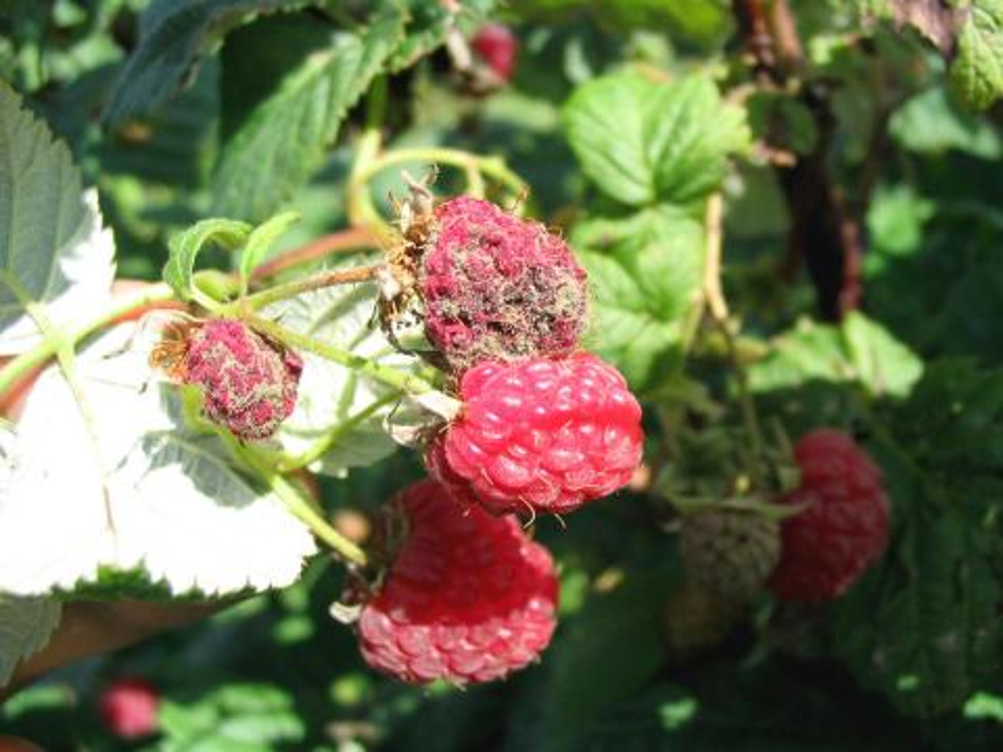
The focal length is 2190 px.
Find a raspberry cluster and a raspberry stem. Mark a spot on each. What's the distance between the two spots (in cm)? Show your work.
Raspberry cluster: at (492, 448), depth ~ 22.1 cm
Raspberry stem: at (347, 360), depth ~ 22.8 cm
Difference across the image ~ 1.7 cm
Depth difference = 22.8 - 22.1 = 0.7 cm
Total distance = sqrt(difference across the image**2 + depth difference**2) = sqrt(1.7**2 + 0.7**2) = 1.8 cm
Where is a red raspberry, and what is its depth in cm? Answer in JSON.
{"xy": [542, 435], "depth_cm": 22.2}
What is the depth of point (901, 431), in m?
0.31
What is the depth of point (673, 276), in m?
0.27
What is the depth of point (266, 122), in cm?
29.3
